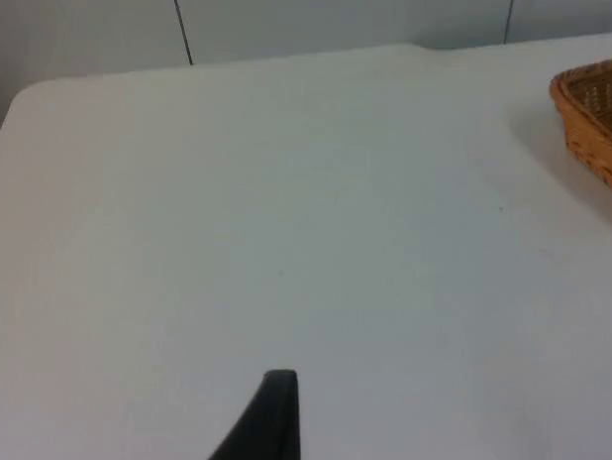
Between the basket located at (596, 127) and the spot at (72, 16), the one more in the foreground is the basket located at (596, 127).
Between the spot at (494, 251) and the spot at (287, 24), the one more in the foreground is the spot at (494, 251).
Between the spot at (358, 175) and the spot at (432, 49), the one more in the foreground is the spot at (358, 175).
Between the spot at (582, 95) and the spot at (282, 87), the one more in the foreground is the spot at (582, 95).
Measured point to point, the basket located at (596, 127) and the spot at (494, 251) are 14.3cm apart.
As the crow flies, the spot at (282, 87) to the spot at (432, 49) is 20.8cm.
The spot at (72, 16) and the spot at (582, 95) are 55.4cm apart.
